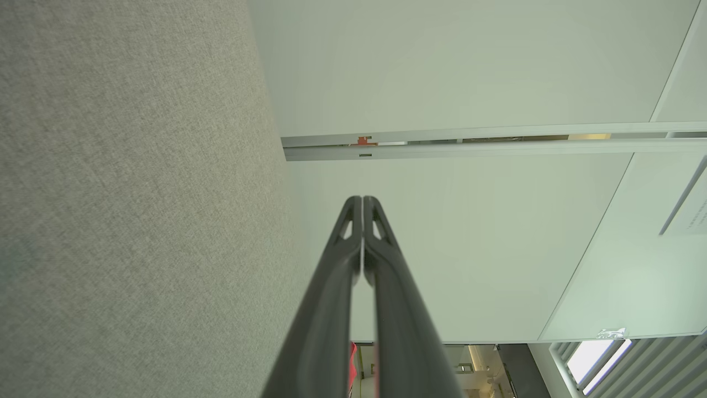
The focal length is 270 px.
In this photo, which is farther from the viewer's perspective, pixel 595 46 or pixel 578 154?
pixel 578 154

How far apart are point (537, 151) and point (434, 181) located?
0.916ft

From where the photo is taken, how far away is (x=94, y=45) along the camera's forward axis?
5.38 inches

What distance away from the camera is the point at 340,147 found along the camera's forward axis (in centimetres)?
76.4

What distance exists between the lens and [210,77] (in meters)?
0.24

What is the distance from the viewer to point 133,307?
159mm

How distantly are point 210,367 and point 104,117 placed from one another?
0.21m

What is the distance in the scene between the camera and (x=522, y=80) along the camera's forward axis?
0.64 meters

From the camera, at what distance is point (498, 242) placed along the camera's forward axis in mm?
902

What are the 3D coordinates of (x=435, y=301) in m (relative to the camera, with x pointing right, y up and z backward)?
(0.336, -0.456, -1.091)

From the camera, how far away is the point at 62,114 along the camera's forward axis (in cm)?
12.3

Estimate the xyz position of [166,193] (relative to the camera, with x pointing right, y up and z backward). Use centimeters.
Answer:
(-12.9, -0.3, -18.5)

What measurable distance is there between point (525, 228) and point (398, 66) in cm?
65.2

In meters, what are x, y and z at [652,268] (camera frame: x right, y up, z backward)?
(1.049, -0.279, -0.887)

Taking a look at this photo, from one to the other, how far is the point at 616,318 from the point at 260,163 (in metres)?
1.51

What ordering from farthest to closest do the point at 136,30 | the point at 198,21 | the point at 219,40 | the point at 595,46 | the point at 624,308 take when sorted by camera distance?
1. the point at 624,308
2. the point at 595,46
3. the point at 219,40
4. the point at 198,21
5. the point at 136,30

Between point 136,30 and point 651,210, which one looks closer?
point 136,30

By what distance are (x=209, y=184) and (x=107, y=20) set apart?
12.7 cm

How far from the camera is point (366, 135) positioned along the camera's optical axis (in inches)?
28.96

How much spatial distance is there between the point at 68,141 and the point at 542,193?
3.172ft

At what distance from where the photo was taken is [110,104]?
14.6 cm

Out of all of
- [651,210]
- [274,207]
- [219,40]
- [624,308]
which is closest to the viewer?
[219,40]

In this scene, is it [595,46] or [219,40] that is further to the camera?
[595,46]
